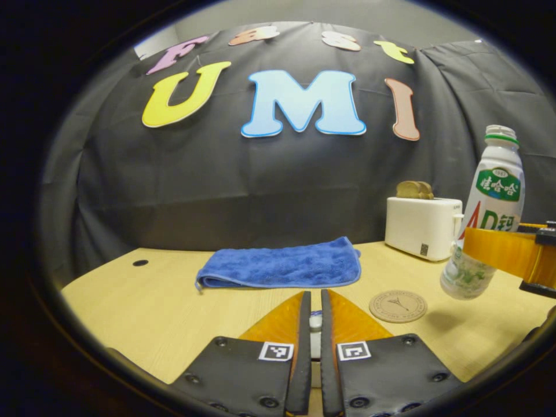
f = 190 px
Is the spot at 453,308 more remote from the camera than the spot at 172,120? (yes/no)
No.
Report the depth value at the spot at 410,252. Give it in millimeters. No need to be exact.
413
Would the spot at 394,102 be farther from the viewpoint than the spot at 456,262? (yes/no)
Yes.
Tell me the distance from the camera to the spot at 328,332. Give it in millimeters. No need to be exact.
75
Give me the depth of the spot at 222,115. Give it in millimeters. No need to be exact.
542
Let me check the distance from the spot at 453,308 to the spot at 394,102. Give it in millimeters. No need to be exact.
782
